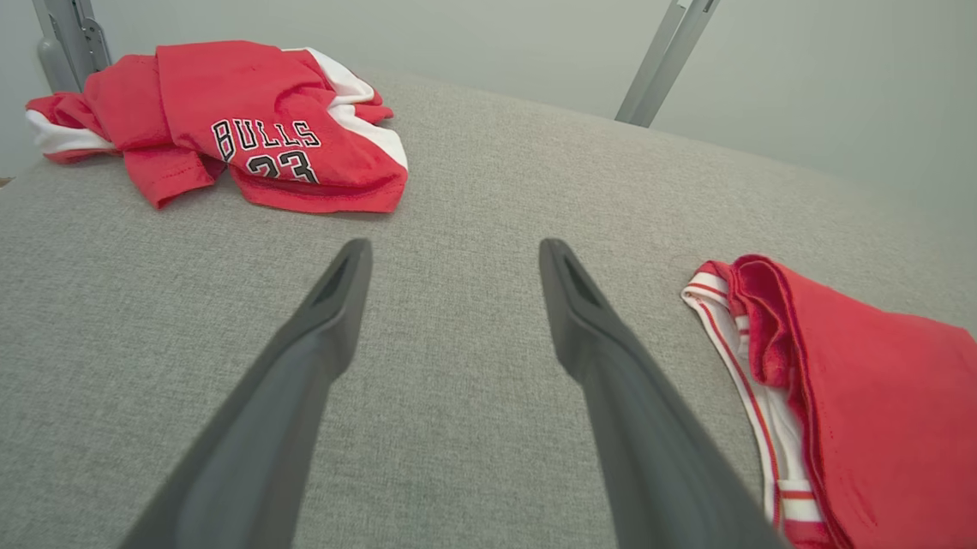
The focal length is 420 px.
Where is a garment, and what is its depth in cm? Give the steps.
Position in the image: (257, 108)
Edges: (27, 119), (389, 130)
Size in the image = √((389 - 27)² + (130 - 119)²) = 362 px
True size ≈ 23.4 cm
Depth = focal length × true size / size in the image = 420 × 23.4 / 362 = 27.1 cm
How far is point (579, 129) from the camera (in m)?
0.43
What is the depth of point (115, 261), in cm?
21.2
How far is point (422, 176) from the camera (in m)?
0.30
